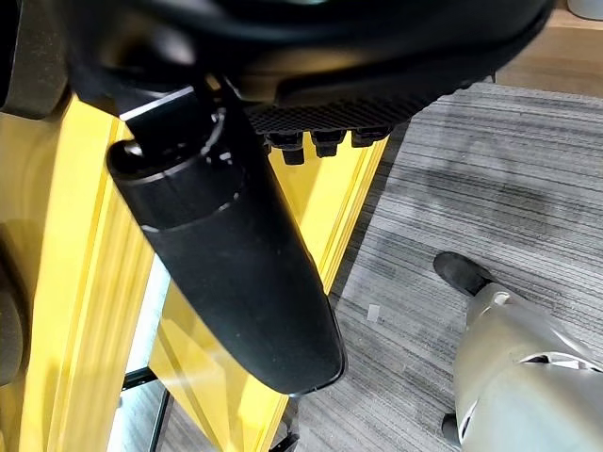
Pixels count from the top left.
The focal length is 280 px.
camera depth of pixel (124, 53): 5 cm
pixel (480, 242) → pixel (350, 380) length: 45 cm
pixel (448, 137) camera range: 61 cm
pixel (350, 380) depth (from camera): 72 cm
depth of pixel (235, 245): 7 cm
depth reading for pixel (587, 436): 13 cm
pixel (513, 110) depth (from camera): 55 cm
